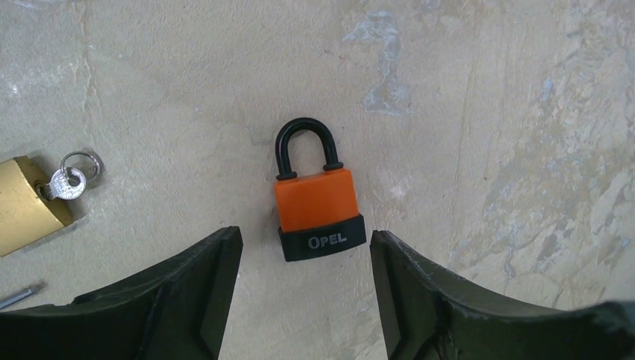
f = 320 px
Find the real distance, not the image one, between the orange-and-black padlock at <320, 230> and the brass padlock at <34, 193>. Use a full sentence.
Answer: The distance from the orange-and-black padlock at <320, 230> to the brass padlock at <34, 193> is 13.1 centimetres.
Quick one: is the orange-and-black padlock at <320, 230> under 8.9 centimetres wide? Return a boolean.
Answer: true
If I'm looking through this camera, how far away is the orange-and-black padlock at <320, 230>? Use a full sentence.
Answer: The orange-and-black padlock at <320, 230> appears at a camera distance of 16.6 centimetres.
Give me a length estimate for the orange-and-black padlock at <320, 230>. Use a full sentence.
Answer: The real-world length of the orange-and-black padlock at <320, 230> comes to approximately 7.2 centimetres.
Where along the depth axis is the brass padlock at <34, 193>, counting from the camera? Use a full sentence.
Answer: The range from the camera to the brass padlock at <34, 193> is 14.1 centimetres.
